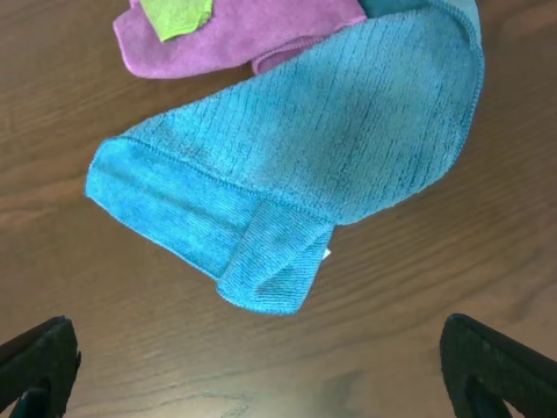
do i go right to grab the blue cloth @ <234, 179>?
No.
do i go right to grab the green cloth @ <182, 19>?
No.
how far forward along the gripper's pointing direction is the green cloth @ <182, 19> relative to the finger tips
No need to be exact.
Ignoring sideways offset, the green cloth @ <182, 19> is ahead of the fingertips along the gripper's axis by 22 centimetres.
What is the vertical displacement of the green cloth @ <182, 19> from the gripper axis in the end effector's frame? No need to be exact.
Measured in the wrist cam image, the green cloth @ <182, 19>'s vertical distance from the end effector's aim line is 8 centimetres up.
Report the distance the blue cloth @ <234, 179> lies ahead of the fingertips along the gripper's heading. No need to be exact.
In the pointing direction, the distance still to close between the jaws and the blue cloth @ <234, 179> is 18 centimetres.
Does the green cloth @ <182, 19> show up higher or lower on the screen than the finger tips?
The green cloth @ <182, 19> is higher in the picture.
